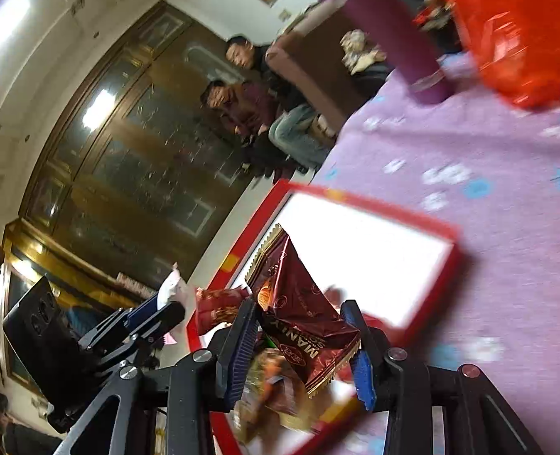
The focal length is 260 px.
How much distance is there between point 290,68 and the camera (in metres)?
1.105

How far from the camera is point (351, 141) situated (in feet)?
1.043

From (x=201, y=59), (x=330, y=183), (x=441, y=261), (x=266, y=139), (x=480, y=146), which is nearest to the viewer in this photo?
(x=441, y=261)

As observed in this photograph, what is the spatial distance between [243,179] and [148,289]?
1.846 metres

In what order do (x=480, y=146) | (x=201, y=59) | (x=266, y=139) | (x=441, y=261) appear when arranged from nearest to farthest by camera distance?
(x=441, y=261) → (x=480, y=146) → (x=266, y=139) → (x=201, y=59)

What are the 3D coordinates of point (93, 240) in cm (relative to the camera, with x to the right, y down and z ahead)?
(-230.8, 12.6, 253.1)

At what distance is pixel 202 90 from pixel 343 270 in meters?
3.168

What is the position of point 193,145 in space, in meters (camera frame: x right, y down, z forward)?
(-1.034, -0.979, 2.825)

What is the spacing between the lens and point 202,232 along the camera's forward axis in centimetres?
311.4

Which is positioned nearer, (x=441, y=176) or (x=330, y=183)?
(x=441, y=176)

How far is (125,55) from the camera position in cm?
216.3

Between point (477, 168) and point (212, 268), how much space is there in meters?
2.741

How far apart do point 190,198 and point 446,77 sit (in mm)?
3030

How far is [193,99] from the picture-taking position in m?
2.680

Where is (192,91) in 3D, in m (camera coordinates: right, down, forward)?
(-1.072, -1.644, 2.643)

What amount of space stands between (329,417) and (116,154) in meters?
3.196

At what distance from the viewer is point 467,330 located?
0.119 meters

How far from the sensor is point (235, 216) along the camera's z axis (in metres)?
2.964

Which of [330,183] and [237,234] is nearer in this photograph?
[330,183]

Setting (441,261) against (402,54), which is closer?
(441,261)

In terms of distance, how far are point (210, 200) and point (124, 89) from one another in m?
1.833

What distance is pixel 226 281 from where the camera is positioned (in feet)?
1.159

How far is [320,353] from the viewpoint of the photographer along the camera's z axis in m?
0.090
